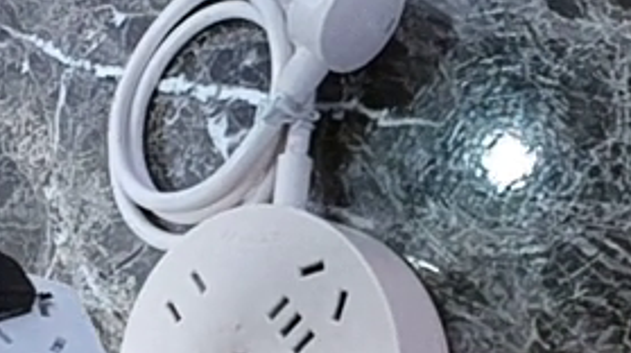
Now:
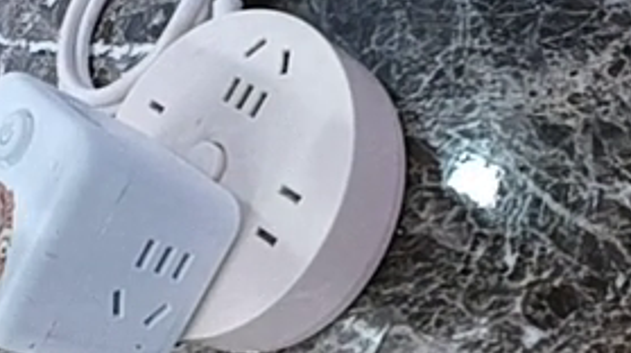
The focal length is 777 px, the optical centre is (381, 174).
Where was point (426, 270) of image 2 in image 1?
out of view
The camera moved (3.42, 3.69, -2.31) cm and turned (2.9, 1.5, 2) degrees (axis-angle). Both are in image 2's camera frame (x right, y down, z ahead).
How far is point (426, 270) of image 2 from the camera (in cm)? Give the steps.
Match in image 1: out of view, so can't triangulate
Depth ≈ 20.8 cm
